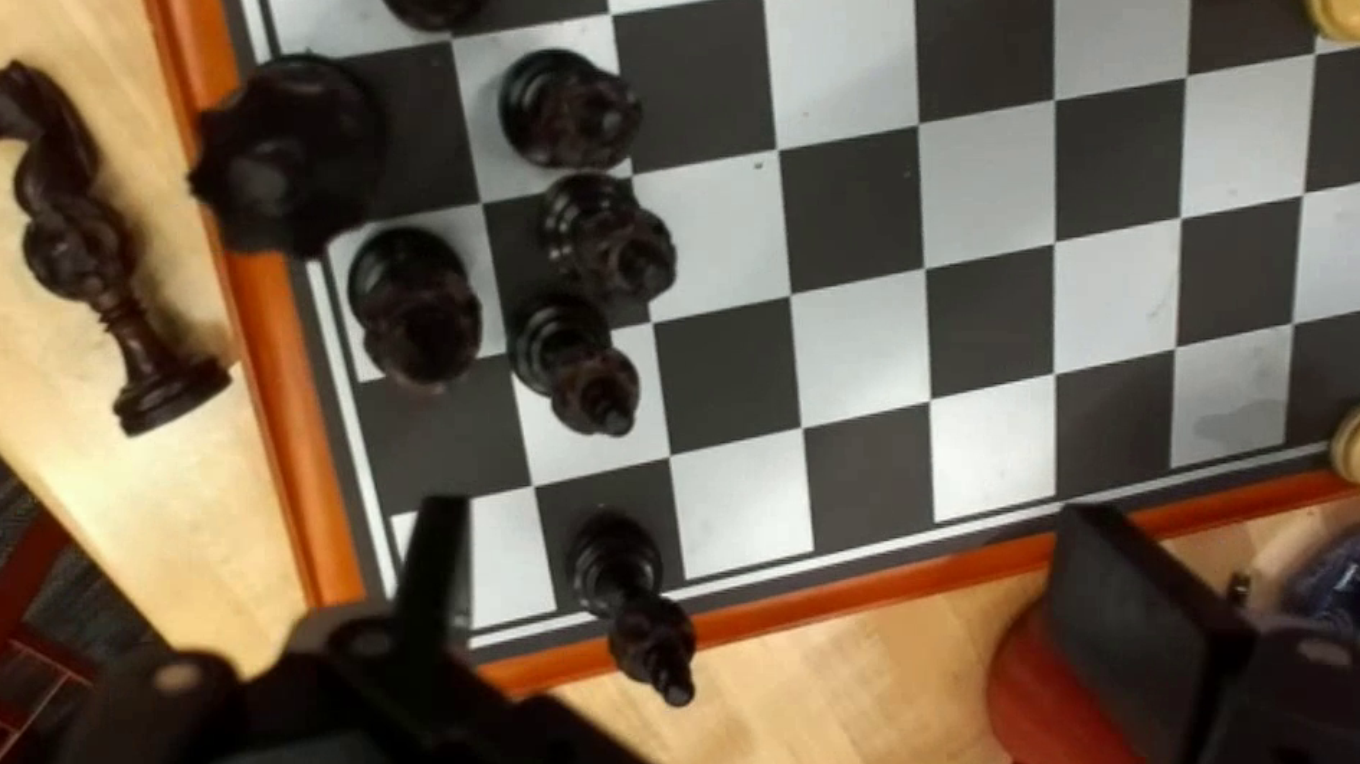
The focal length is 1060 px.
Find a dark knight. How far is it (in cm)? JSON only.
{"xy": [74, 256], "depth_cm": 25.0}
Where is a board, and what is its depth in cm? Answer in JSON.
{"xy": [865, 347], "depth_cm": 30.0}
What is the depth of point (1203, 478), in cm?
33.3
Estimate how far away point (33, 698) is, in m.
1.33
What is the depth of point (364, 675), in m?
0.11
